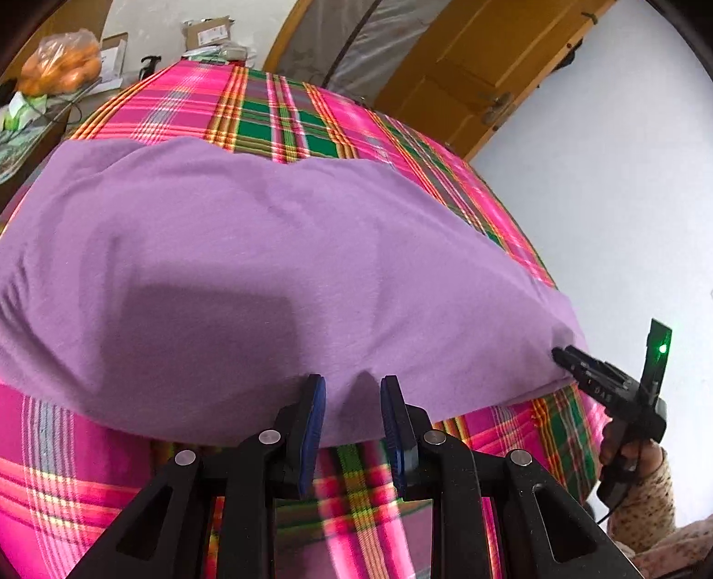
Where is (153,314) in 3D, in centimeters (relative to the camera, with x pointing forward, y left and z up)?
(9.2, 8.2, -0.8)

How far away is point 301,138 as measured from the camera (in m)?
0.272

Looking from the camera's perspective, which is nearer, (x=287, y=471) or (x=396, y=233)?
(x=287, y=471)

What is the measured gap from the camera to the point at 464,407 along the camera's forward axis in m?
0.160

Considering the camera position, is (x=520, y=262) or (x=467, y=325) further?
(x=520, y=262)

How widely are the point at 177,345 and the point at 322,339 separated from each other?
66 mm

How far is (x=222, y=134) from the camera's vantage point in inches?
8.44

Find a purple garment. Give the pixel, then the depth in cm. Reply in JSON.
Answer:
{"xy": [265, 251], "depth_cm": 13.8}

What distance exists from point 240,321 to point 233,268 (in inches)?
1.02

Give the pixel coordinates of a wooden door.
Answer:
(486, 63)

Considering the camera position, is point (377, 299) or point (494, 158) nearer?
point (377, 299)

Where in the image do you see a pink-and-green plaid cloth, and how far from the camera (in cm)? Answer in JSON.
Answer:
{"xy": [284, 109], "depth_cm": 30.8}

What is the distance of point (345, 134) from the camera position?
0.339 m

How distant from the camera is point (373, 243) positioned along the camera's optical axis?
0.193 metres

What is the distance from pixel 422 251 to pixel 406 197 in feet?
0.217

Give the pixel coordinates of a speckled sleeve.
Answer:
(641, 489)

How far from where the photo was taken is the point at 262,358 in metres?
0.111

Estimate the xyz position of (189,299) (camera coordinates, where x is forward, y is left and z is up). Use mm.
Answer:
(103, 69, -3)

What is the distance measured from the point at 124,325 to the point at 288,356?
2.87 inches

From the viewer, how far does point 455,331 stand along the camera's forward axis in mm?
191

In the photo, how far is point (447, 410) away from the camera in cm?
15.2
